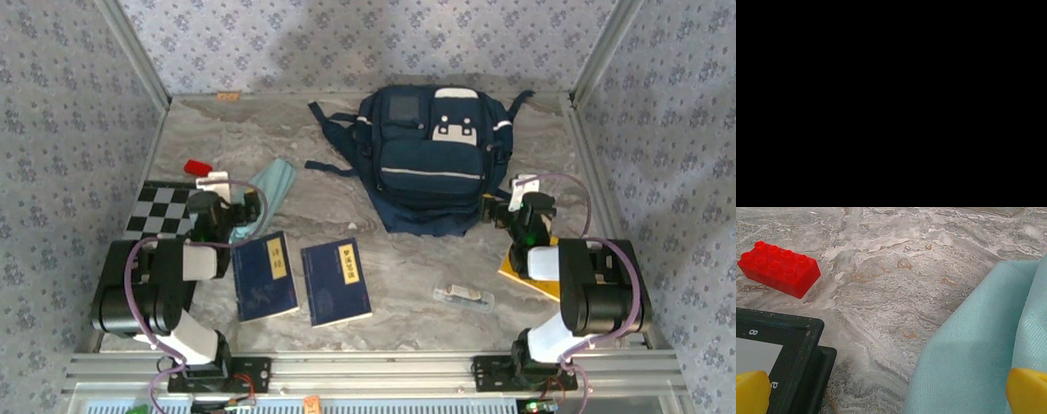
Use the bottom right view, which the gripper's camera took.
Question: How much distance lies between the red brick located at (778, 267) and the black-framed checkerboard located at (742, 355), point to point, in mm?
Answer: Approximately 91 mm.

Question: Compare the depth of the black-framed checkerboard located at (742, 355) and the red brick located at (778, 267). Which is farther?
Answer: The red brick.

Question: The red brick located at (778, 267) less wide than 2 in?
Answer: Yep.

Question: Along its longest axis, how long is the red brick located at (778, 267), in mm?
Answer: Approximately 66 mm.

